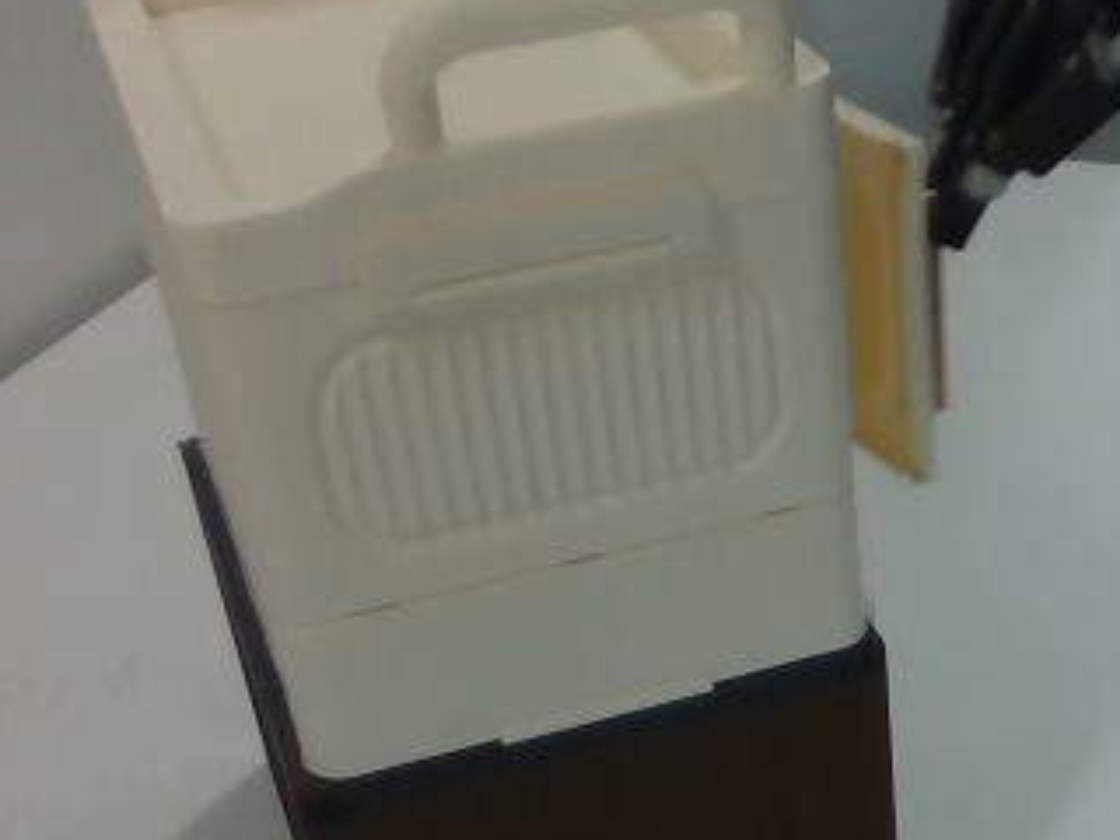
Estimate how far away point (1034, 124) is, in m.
0.829
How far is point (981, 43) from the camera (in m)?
0.864
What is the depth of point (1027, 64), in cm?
84.3
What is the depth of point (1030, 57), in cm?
84.1
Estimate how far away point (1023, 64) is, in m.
0.845
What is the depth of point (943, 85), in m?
0.891
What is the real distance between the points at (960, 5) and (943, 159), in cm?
7.0
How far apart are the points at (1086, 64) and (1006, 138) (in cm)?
4.8
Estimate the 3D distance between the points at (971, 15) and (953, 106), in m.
0.044
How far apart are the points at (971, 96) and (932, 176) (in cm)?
3.6
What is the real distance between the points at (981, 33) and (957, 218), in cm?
7.5
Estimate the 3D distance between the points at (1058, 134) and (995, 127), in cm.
3.2
